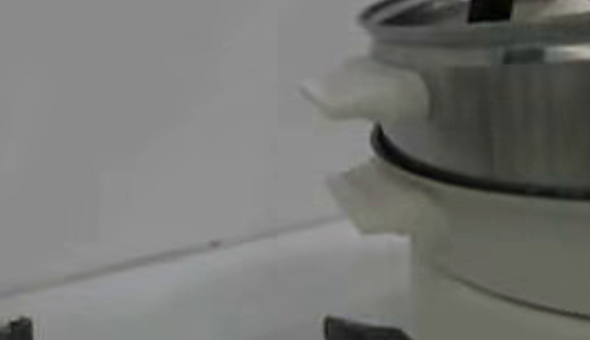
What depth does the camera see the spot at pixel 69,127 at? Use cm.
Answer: About 65.3 centimetres
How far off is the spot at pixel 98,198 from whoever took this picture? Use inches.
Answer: About 26.7 inches
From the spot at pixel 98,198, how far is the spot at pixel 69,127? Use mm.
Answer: About 74 millimetres
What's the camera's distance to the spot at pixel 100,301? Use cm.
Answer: About 63.4 centimetres
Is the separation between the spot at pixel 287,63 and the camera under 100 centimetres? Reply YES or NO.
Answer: YES
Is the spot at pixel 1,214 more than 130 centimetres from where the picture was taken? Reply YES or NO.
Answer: NO
